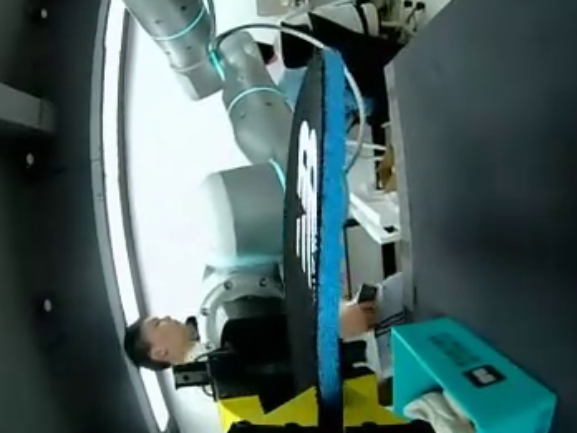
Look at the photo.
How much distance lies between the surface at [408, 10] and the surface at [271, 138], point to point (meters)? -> 2.45m.
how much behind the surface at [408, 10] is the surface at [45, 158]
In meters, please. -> 0.45m.
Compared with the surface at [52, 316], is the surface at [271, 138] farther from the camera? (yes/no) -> No.
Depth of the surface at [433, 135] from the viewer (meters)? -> 0.70m.
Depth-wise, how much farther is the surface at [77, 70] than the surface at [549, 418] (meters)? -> 2.34m.
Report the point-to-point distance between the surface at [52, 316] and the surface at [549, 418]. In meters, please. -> 3.50m.
